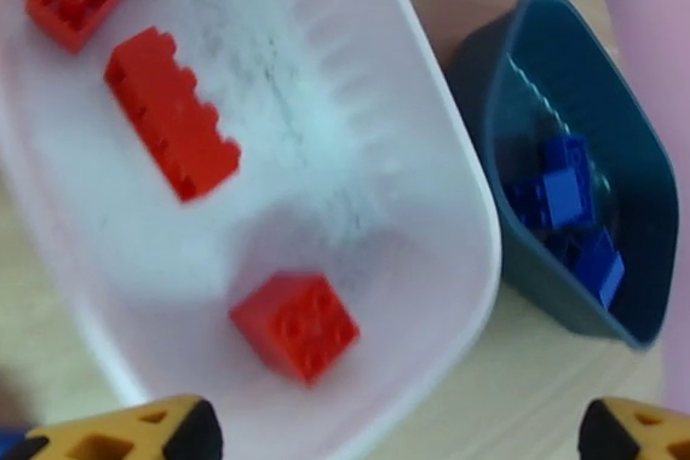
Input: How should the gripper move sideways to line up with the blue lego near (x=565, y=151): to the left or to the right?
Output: right
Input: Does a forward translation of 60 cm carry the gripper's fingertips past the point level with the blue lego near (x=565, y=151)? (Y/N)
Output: Y
